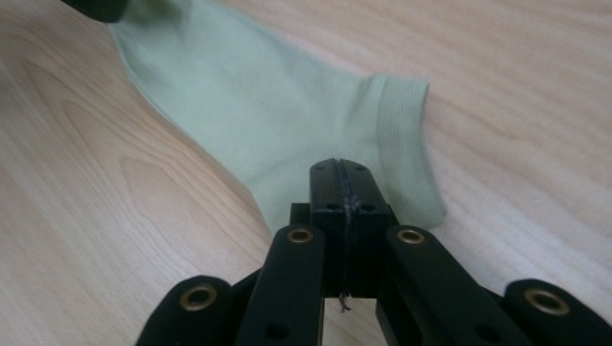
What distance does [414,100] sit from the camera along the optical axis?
0.14 metres

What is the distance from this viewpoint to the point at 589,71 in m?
0.15

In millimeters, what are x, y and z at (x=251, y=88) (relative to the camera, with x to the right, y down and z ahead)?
(-28, -45, 167)

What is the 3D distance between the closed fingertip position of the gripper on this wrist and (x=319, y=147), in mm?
39

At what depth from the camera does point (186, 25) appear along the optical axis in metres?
0.18

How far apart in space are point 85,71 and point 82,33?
3.2cm

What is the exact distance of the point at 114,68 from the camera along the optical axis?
0.19 metres

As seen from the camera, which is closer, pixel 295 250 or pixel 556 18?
pixel 295 250

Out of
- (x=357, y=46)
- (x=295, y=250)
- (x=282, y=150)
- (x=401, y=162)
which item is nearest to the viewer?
(x=295, y=250)

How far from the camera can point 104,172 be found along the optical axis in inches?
6.46

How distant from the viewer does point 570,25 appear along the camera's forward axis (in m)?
0.17

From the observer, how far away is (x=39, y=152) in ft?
0.57

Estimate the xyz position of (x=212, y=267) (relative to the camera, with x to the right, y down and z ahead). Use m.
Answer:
(-0.042, 0.043, 0.141)

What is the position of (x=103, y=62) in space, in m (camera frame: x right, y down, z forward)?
(-0.124, -0.068, 0.191)

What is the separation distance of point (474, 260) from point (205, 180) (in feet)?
0.42

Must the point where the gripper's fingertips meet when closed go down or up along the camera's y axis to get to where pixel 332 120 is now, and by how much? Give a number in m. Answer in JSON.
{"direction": "up", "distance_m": 0.032}

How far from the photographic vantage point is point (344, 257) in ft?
0.26

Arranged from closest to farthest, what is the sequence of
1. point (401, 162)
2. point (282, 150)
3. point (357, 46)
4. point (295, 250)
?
point (295, 250) → point (401, 162) → point (282, 150) → point (357, 46)

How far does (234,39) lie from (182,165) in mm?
76

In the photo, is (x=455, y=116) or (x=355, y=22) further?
(x=355, y=22)

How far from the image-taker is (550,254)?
0.420ft

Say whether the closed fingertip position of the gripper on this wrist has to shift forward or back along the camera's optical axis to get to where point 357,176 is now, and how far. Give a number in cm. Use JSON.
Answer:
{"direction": "back", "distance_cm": 1.9}

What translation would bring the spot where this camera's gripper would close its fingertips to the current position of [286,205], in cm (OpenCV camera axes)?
(-1.7, 0.7, 2.0)

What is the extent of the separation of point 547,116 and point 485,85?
31mm

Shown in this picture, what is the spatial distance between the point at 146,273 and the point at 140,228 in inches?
0.86

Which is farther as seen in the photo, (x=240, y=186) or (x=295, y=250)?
(x=240, y=186)

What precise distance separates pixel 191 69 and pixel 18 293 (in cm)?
13.7
